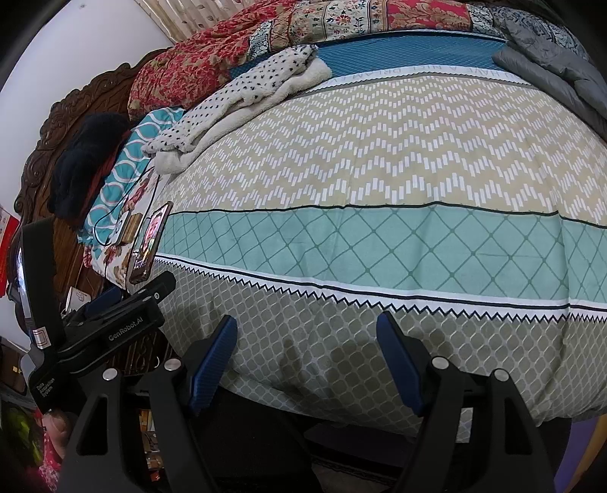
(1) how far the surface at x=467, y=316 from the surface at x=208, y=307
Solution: about 256 mm
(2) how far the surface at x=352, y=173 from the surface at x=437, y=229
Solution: about 116 mm
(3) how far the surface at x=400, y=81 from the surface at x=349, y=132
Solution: about 162 mm
